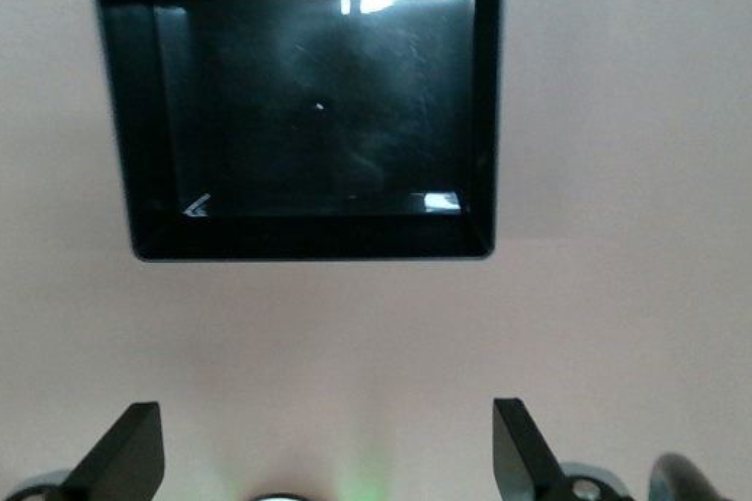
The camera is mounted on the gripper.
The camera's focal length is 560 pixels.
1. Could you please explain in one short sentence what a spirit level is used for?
A spirit level is used to check whether a surface is perfectly horizontal or vertical.
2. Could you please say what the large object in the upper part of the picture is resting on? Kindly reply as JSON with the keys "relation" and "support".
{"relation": "on", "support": "pale, plain tabletop-like surface"}
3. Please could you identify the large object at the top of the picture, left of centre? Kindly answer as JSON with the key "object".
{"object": "black rectangular tray"}
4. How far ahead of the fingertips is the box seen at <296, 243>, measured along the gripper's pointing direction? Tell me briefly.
About 0.376 m.
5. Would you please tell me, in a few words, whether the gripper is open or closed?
The gripper is open.
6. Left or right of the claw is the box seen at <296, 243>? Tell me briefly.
Looks like left.
